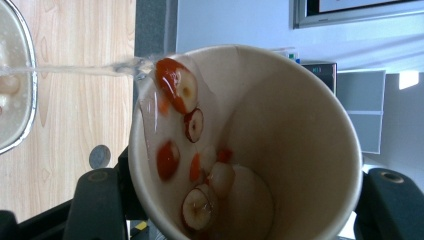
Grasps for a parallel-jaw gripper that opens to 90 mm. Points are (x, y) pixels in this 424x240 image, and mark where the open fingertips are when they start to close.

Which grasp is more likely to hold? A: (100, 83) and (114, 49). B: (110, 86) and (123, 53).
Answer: B

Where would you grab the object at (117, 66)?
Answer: [[116, 57], [120, 80]]

